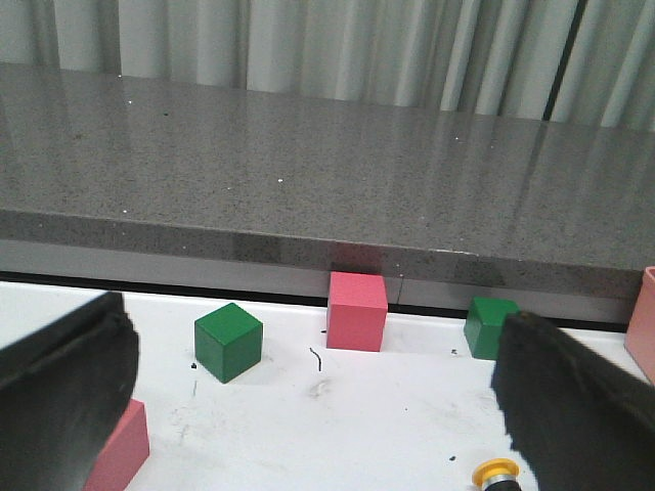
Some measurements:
So how far away from us is point (454, 281) in this picture in cm?
Answer:
Roughly 58.3 cm
i need the depth for point (274, 394)
[cm]
Answer:
Roughly 48.0 cm
Farther one, point (221, 202) or point (443, 461)?
Answer:
Point (221, 202)
Is point (557, 474) or is point (335, 276) the farther one from the camera?
Answer:
Point (335, 276)
Is the camera more than 30 cm away from point (253, 456)?
Answer:
Yes
Between point (454, 281) and point (557, 474), what's the distance in cm?
Answer:
Roughly 51.2 cm
